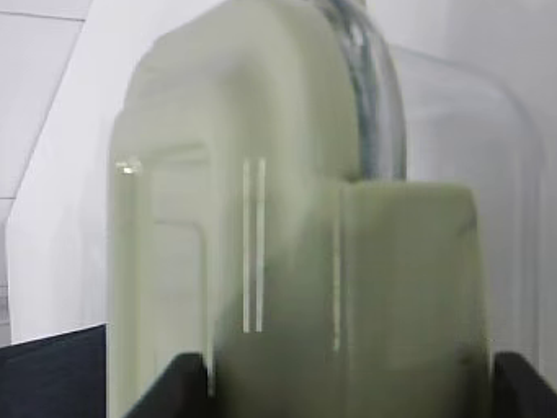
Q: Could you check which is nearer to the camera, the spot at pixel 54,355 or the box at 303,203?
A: Going with the box at 303,203.
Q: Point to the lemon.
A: I can't tell, because I don't see any lemon.
